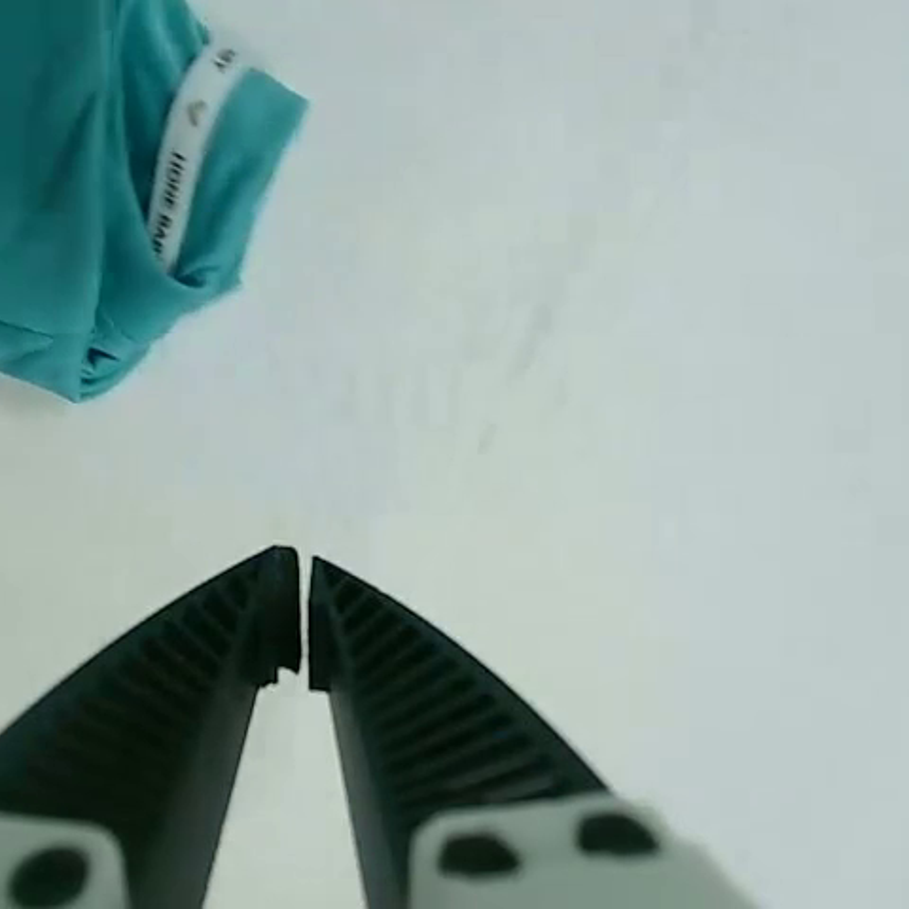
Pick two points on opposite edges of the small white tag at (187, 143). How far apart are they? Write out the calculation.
Real size ≈ 5.4 cm
Edge pixels: (151, 243), (225, 44)
Apparent size = sqrt((225 - 151)^2 + (243 - 44)^2) = 212 px
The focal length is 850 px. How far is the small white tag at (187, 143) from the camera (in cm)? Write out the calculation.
Depth = focal length * real size / apparent size = 850 * 5.4 / 212 = 21.7 cm
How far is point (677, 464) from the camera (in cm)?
25.9
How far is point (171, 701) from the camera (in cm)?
9.7
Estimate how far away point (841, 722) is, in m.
0.285
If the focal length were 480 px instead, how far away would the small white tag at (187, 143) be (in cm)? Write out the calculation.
Depth = focal length * real size / apparent size = 480 * 5.4 / 212 = 12.2 cm
